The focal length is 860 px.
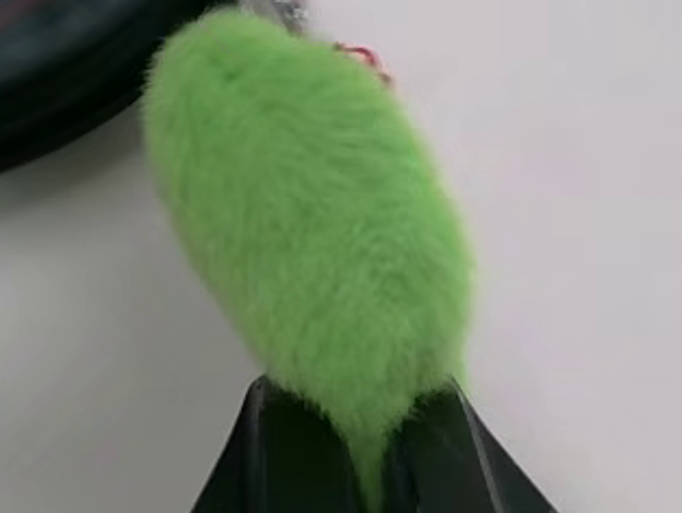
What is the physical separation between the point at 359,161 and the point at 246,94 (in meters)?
0.014

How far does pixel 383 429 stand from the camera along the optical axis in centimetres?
7.4

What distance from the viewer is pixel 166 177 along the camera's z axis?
9.0cm

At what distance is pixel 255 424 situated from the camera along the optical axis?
7.5 cm

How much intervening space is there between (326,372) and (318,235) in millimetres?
13

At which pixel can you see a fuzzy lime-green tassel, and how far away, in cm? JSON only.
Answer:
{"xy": [309, 227], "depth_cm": 8.1}

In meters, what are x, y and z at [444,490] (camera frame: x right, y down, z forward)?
(0.008, 0.019, 0.069)

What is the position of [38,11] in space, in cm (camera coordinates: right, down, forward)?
(-4.9, -4.0, 13.7)

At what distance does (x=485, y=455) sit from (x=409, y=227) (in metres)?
0.022

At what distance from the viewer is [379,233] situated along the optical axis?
0.265 ft

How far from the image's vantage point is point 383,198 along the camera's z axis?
83 mm

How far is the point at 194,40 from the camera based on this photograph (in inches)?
3.76

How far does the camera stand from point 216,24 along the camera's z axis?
0.314 ft

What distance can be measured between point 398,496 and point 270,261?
25 millimetres

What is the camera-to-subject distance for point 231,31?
0.305 feet
